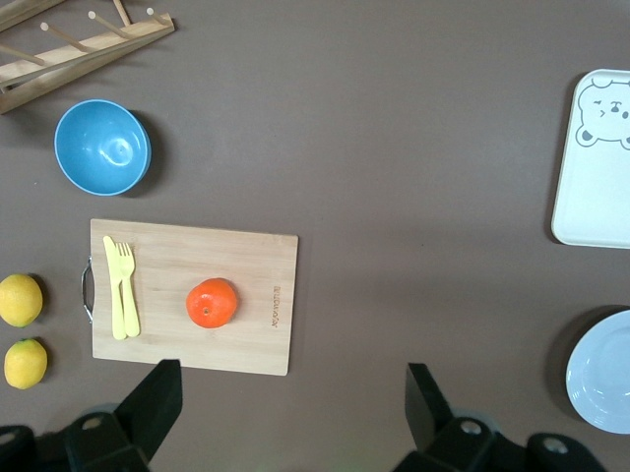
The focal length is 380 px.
The wooden cutting board is roughly 323 mm across.
The span of the orange from edge to edge is 77 mm.
The vector from the pale lavender plate at (605, 374) to the wooden cutting board at (197, 250) has a length of 713 mm.
The distance between the camera and the pale lavender plate comes out to 642 mm.
